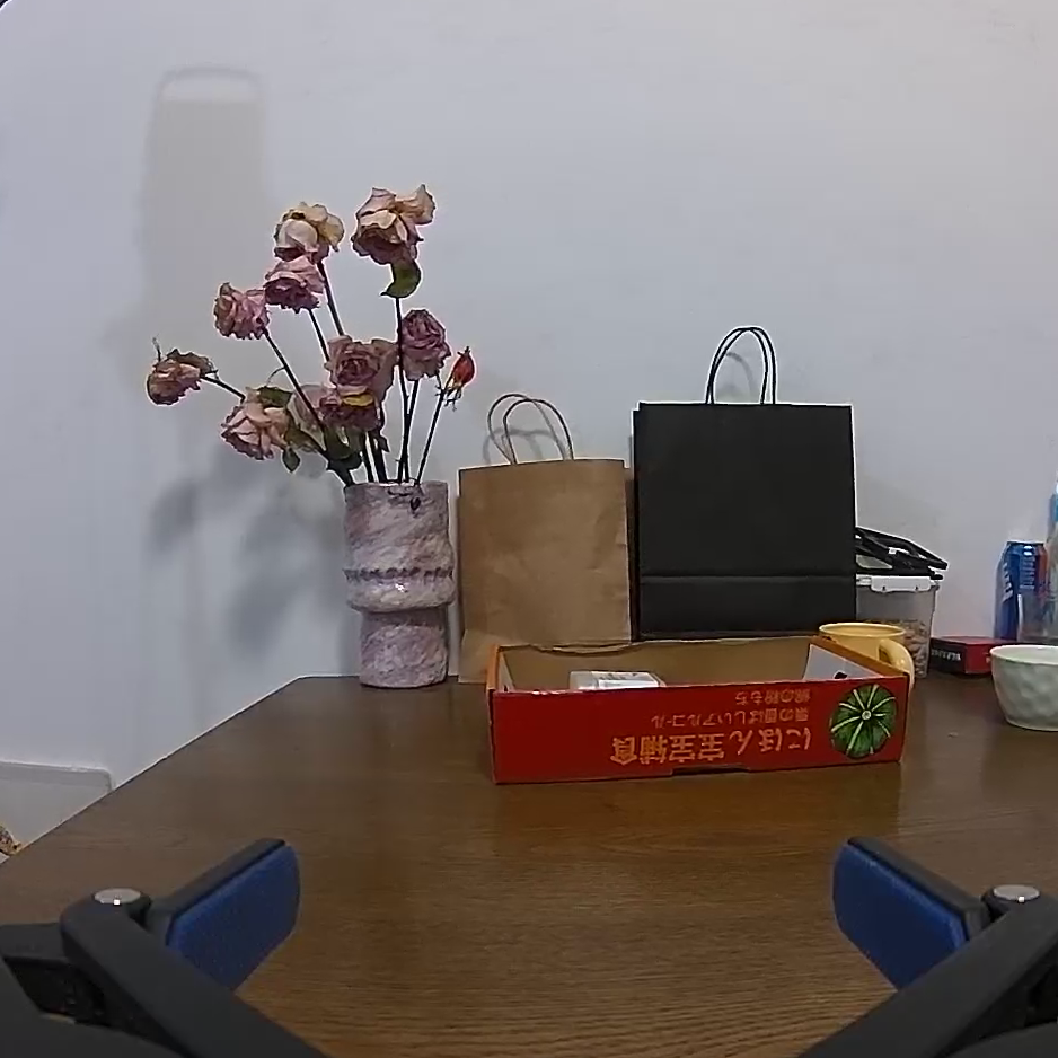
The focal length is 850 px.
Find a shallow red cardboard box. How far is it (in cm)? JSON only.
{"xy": [739, 702], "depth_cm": 61.4}
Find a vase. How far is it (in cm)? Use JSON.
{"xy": [400, 554], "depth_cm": 94.6}
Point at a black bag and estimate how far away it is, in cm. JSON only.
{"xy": [744, 493], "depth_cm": 93.4}
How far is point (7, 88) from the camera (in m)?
0.976
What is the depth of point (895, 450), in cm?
102.4
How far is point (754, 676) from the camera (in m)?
0.839
